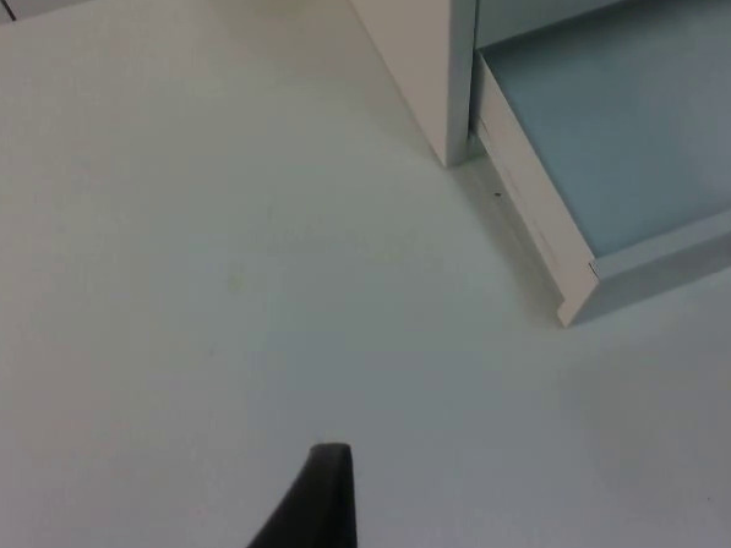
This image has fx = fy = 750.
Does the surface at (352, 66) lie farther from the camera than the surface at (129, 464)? Yes
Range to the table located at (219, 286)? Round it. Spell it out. Forty-eight centimetres
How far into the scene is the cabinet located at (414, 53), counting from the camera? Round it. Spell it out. Forty-nine centimetres
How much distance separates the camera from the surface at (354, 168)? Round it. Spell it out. Fifty-two centimetres
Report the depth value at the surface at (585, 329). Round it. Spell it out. Forty-four centimetres
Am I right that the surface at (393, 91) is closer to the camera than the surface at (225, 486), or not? No
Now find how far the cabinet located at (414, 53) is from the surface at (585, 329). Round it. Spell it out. Twenty-one centimetres
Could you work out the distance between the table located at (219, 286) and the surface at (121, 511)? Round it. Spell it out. Fourteen centimetres
